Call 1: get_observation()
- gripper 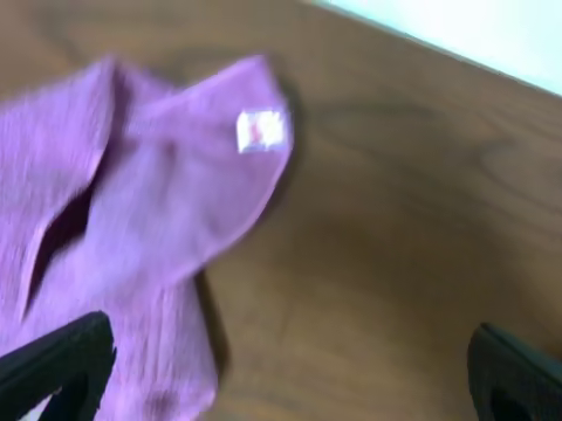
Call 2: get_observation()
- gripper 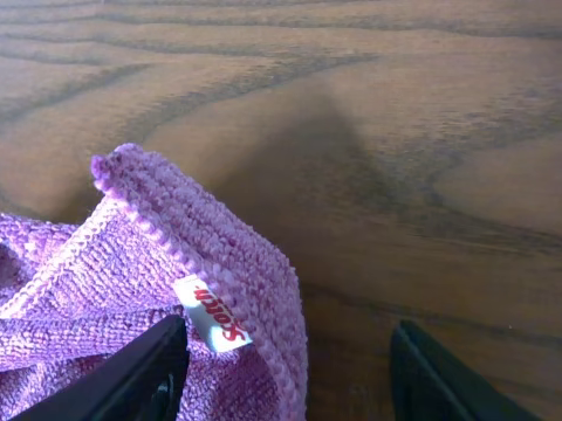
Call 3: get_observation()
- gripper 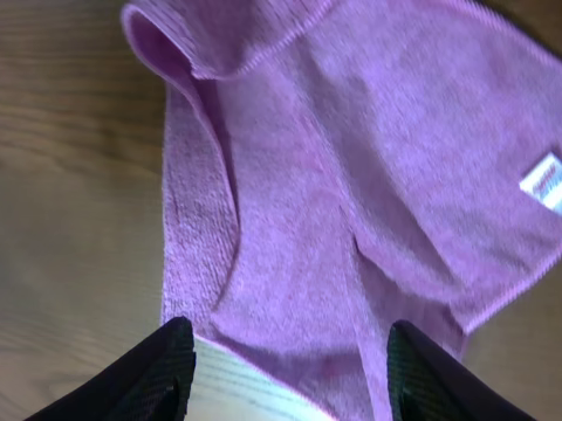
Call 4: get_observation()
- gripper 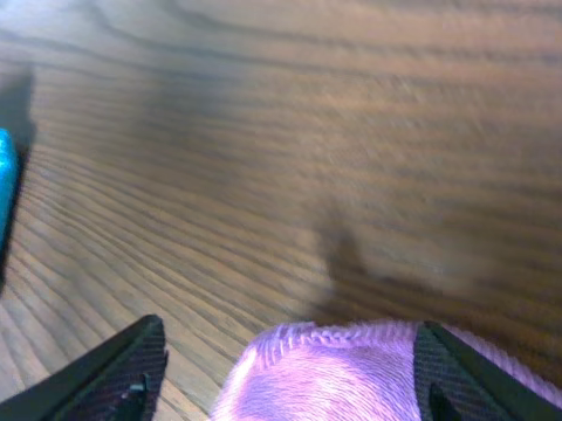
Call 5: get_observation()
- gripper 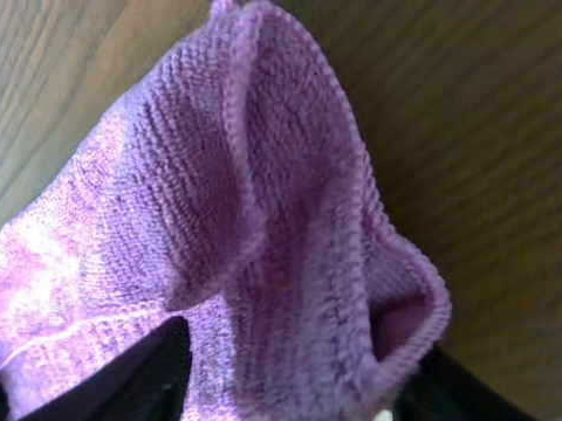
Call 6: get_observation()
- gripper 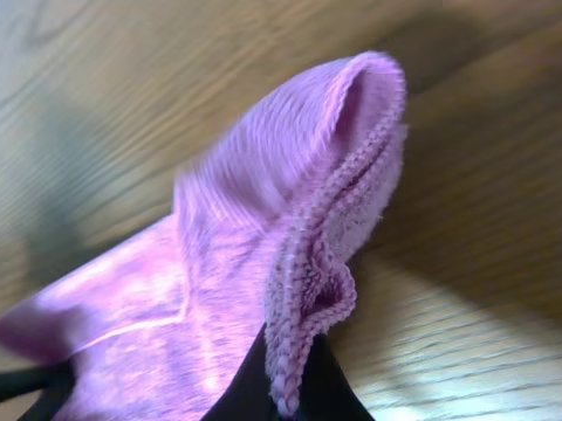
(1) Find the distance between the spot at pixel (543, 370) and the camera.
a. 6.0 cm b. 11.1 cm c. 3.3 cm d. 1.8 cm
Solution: b
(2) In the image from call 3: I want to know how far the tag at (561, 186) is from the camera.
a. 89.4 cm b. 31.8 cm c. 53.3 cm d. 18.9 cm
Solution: d
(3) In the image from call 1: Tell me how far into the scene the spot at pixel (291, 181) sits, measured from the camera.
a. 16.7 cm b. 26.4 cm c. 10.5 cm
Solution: b
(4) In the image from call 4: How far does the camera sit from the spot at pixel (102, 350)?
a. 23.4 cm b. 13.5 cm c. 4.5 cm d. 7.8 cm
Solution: d
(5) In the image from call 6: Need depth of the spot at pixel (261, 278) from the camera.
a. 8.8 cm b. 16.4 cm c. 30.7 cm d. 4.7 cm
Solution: b
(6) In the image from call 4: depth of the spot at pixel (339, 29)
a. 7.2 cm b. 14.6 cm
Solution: b
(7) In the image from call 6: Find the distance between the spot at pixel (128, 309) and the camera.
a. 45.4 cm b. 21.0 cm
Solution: b
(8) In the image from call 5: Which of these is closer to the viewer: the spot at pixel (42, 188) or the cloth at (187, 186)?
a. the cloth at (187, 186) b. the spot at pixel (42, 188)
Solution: a
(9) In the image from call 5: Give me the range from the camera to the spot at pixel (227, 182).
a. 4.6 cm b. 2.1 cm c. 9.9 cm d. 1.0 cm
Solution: c
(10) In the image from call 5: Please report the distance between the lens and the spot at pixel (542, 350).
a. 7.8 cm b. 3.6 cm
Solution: a
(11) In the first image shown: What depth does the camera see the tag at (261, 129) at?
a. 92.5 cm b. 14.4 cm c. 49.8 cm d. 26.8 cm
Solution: d
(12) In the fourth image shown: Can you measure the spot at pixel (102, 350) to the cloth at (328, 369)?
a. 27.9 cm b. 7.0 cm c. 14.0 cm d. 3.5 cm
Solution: b
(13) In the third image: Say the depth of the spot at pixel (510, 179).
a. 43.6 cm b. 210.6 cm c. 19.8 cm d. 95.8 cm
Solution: c
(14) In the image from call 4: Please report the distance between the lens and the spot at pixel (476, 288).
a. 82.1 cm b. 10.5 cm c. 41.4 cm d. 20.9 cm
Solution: b
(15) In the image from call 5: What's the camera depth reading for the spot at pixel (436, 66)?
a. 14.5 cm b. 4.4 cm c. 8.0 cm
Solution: c
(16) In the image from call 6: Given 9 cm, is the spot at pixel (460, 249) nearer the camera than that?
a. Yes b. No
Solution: b
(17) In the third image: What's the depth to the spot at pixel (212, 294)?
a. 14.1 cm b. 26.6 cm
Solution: b
